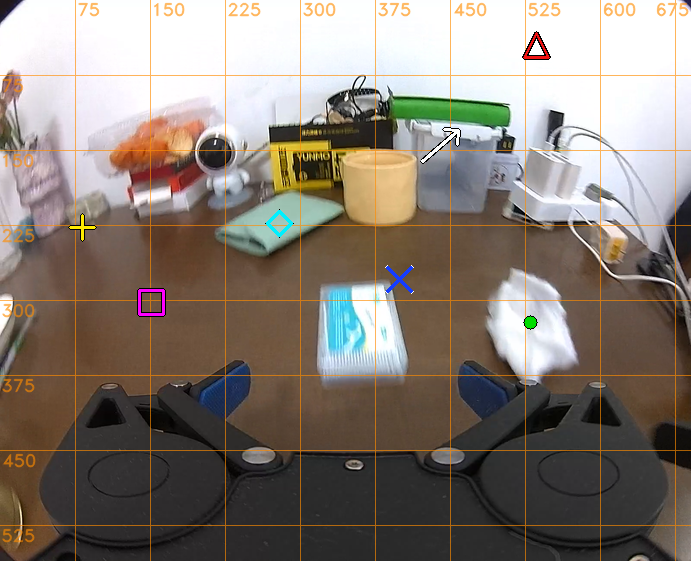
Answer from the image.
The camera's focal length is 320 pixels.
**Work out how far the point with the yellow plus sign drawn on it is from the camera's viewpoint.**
48.9 cm.

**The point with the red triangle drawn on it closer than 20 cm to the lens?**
No.

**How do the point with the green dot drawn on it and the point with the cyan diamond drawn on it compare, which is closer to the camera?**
The point with the green dot drawn on it.

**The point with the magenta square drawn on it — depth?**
28.7 cm.

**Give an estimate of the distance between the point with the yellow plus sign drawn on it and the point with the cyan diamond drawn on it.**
50.5 cm.

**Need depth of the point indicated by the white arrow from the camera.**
34.1 cm.

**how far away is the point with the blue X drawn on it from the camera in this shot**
30.4 cm.

